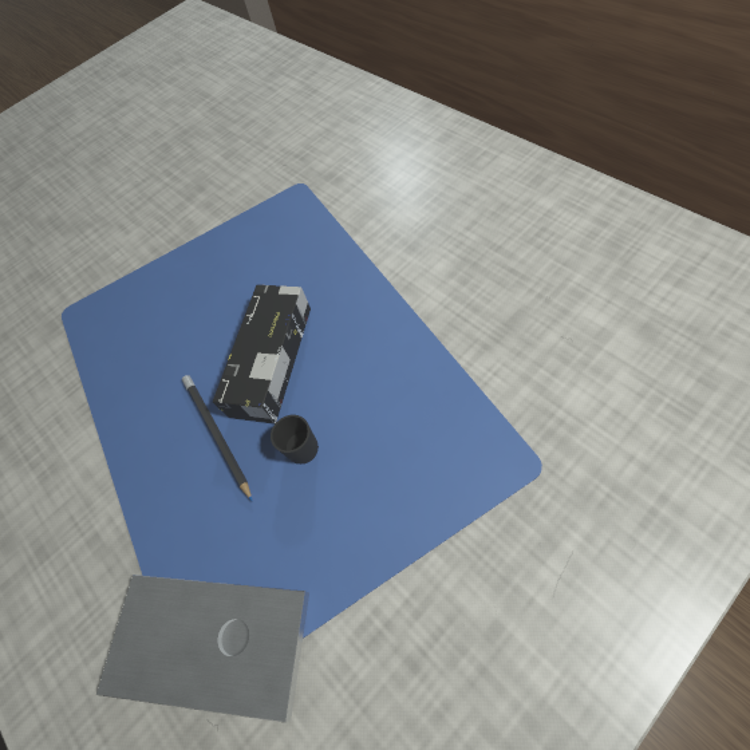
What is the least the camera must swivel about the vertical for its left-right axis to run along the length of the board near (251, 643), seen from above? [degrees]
About 6°
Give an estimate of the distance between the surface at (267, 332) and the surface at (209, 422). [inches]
About 3.5 in
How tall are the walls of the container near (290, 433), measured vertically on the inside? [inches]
About 1.1 in
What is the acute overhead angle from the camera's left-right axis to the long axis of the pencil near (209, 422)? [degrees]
About 56°
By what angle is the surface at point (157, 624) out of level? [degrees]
About 0°
